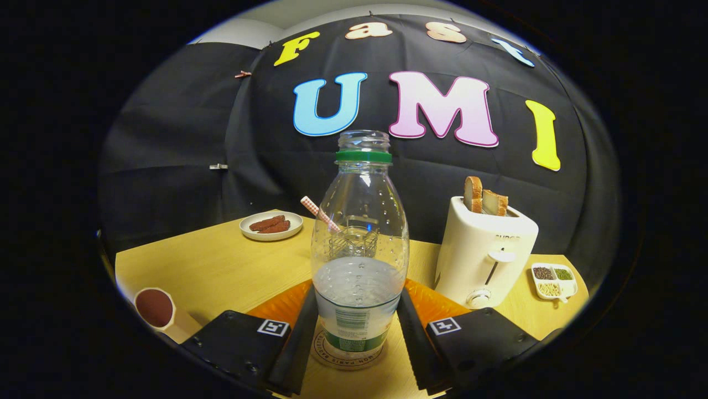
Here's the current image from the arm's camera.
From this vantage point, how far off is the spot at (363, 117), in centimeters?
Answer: Depth: 51.1 centimeters.
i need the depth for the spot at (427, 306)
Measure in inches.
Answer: 3.6 inches, roughly.
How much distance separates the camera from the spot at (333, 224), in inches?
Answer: Approximately 3.7 inches.
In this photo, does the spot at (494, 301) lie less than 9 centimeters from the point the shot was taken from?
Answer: no
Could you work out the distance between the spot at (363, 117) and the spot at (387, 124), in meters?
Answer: I'd say 0.087 meters.
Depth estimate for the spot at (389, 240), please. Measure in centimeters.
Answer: It's about 9.4 centimeters away.
